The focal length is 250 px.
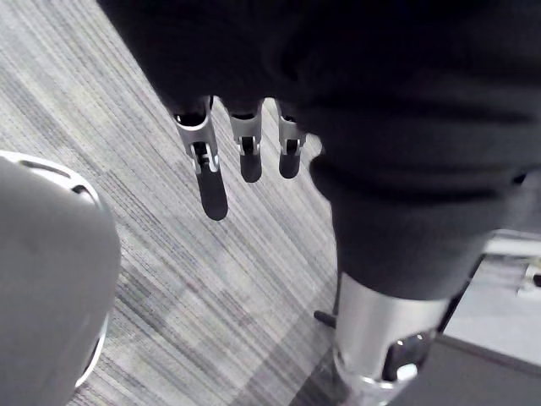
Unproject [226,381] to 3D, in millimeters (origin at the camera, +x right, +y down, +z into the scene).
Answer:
(-113, 377, 576)

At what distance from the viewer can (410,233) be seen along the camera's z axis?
0.061 meters

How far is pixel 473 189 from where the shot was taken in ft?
0.174

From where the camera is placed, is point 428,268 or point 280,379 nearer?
point 428,268

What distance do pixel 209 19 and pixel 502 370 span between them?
51.7cm

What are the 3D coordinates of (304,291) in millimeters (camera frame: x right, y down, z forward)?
(75, 211, 689)

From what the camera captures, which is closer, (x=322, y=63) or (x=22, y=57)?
(x=322, y=63)

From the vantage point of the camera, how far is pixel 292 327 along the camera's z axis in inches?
26.27

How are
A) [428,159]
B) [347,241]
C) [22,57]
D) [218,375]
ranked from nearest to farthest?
1. [428,159]
2. [347,241]
3. [22,57]
4. [218,375]

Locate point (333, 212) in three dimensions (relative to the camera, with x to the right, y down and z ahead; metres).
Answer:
(0.017, 0.000, 0.075)

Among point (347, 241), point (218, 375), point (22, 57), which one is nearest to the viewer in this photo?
point (347, 241)

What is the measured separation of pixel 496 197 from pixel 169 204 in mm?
535

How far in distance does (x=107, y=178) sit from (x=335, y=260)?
58.8 cm

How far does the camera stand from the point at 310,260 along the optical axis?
70.2cm

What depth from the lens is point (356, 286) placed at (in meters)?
0.076

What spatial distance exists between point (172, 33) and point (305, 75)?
0.037m

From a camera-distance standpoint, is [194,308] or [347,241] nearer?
[347,241]

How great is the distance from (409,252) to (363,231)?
0.012 metres

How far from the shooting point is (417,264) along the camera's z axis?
6.5 centimetres

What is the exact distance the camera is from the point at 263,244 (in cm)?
62.9

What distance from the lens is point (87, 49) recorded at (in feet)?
1.466

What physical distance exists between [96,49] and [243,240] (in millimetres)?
455

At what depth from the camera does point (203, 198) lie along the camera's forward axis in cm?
15.2
